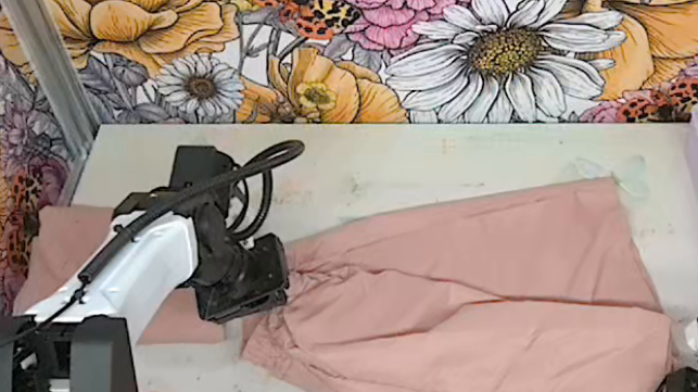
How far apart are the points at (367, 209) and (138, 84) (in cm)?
39.6
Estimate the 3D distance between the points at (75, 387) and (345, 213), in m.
0.66
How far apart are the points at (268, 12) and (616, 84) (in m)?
0.51
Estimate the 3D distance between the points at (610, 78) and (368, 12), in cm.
36.7
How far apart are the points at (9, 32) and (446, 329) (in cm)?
69.3
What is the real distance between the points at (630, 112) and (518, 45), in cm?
22.1
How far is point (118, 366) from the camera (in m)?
0.51
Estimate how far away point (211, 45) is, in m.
1.16
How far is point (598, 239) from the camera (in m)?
1.09
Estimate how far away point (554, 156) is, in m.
1.22
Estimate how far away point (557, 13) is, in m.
1.12
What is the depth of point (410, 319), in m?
0.98
